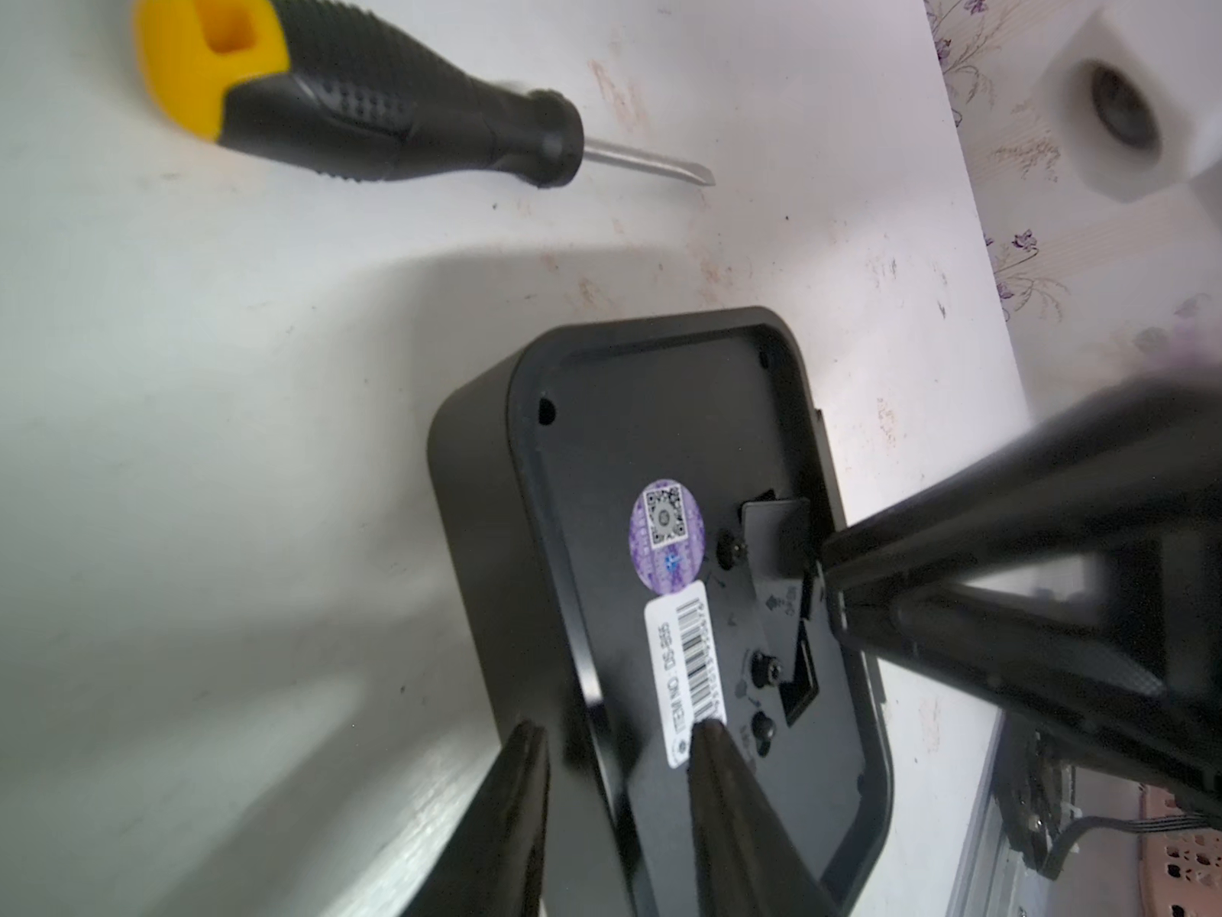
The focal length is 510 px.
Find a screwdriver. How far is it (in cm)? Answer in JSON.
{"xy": [293, 81], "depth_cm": 8.2}
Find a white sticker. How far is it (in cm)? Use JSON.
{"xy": [675, 616], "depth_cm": 10.6}
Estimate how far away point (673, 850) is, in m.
0.10
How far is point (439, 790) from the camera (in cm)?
10.8
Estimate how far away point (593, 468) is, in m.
0.10
